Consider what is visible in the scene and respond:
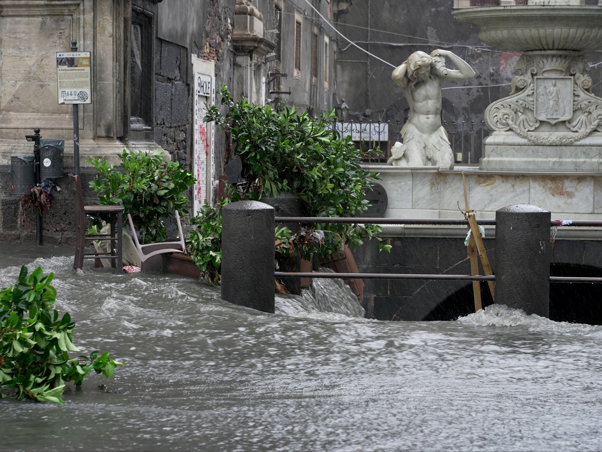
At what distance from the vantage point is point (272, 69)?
162ft

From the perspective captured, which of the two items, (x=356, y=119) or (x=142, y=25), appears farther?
(x=356, y=119)

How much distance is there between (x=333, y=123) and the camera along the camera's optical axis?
56.8 feet

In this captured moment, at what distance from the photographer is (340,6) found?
70.3 m

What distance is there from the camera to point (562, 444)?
7152mm

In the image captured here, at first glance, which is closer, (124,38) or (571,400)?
(571,400)

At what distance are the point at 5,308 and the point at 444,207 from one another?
14424 mm

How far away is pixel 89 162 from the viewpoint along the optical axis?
16922mm

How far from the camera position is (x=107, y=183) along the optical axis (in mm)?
16266

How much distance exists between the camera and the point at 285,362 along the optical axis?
9859mm

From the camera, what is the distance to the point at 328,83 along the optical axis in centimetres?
6937

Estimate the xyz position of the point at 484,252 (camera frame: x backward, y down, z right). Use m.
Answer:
(-13.66, 0.21, 1.47)

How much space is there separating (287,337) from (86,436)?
4.03m

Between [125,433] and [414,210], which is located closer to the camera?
[125,433]

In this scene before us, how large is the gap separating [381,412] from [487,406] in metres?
0.55

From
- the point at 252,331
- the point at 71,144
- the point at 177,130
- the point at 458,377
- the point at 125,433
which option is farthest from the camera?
the point at 177,130

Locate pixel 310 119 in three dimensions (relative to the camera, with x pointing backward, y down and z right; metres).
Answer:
(-16.41, -1.02, 0.09)

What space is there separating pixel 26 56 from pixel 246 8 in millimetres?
15861

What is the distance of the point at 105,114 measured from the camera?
20031 millimetres

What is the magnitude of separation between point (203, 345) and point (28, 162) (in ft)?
29.5

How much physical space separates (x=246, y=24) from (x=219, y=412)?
92.5 feet

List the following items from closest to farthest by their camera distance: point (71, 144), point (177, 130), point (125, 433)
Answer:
point (125, 433) < point (71, 144) < point (177, 130)

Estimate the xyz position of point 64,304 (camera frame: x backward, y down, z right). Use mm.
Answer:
(-12594, 577, -1746)
